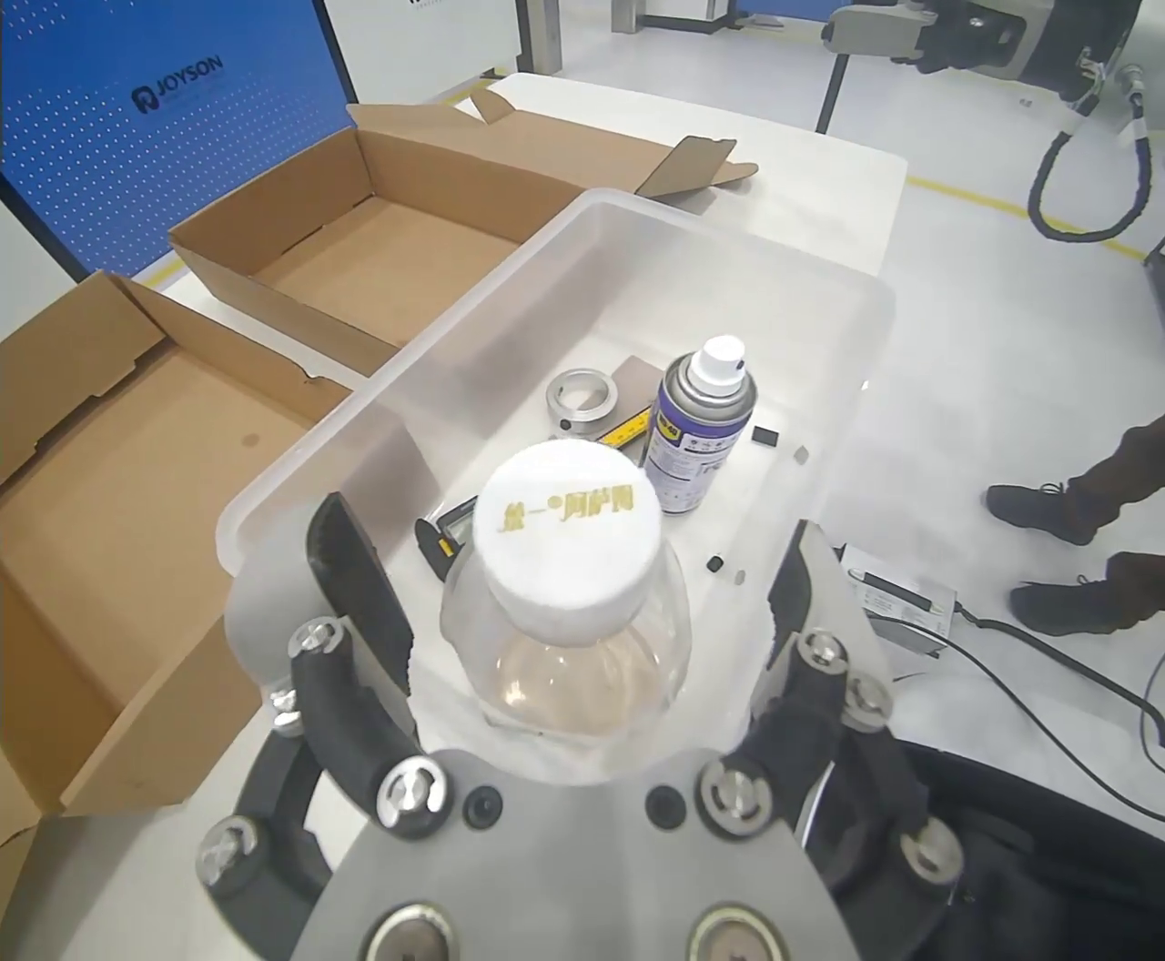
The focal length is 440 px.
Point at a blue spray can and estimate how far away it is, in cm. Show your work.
Location: (695, 440)
Endpoints: (656, 399), (734, 445)
Span in the image = √((734 - 656)² + (445 - 399)²) = 91 px
Actual span ≈ 4.2 cm
Distance from the camera = focal length × actual span / span in the image = 440 × 4.2 / 91 = 20.3 cm
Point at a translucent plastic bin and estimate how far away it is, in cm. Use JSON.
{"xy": [729, 242], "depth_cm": 25.3}
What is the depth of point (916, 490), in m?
1.071
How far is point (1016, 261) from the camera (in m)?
1.584
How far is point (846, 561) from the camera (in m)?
0.919
